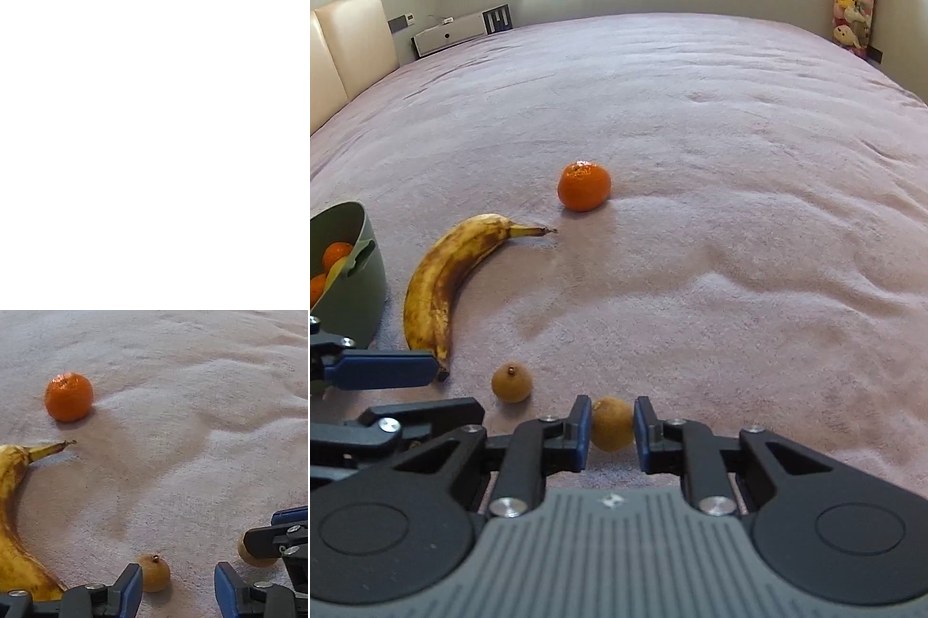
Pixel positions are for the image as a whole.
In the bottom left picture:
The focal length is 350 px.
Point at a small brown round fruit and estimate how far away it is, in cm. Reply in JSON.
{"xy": [154, 572], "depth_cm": 21.2}
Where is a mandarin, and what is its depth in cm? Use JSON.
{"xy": [69, 396], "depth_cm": 29.5}
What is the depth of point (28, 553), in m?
0.207
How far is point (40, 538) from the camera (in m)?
0.235
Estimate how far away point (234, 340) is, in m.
0.442
